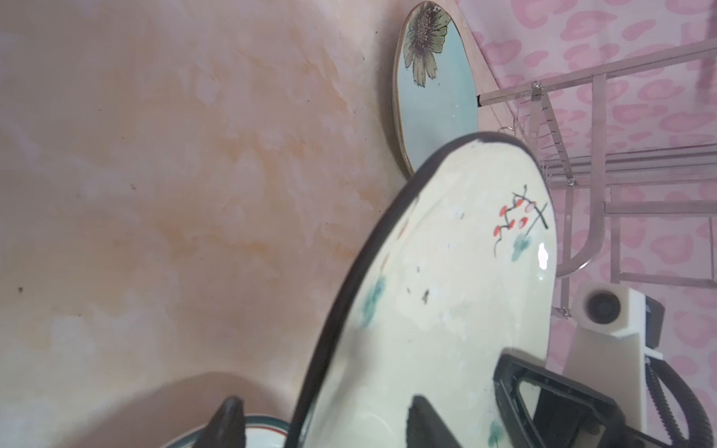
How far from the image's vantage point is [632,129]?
2.460 ft

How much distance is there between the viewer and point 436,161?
111 millimetres

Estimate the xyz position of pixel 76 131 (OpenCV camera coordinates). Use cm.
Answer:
(-12.3, -3.7, 14.0)

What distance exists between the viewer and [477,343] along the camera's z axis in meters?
0.169

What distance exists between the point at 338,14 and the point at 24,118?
0.226 metres

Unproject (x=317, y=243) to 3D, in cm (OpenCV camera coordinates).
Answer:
(-3.2, 1.4, 26.3)

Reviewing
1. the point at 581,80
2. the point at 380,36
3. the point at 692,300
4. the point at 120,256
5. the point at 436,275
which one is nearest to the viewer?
the point at 436,275

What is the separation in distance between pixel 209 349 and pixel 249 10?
0.192 m

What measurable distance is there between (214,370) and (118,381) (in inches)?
2.01

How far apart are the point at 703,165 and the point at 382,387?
94.5cm

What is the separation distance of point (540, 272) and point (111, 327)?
0.691 ft

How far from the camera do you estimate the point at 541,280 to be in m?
0.195

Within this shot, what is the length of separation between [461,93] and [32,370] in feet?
1.485

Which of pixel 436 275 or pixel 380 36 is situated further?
pixel 380 36

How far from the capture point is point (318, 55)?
0.861 feet

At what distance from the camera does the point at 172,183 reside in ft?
0.572

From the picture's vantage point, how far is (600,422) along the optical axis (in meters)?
0.210

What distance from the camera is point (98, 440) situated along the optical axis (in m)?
0.148

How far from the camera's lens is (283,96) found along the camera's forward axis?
0.772 ft

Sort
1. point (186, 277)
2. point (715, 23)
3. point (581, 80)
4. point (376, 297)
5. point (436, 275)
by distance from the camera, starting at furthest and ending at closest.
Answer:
point (715, 23), point (581, 80), point (186, 277), point (436, 275), point (376, 297)

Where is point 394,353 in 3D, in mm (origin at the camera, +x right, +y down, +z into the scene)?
(11, 40, 120)

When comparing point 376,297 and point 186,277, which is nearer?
point 376,297

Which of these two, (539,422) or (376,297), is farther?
(539,422)
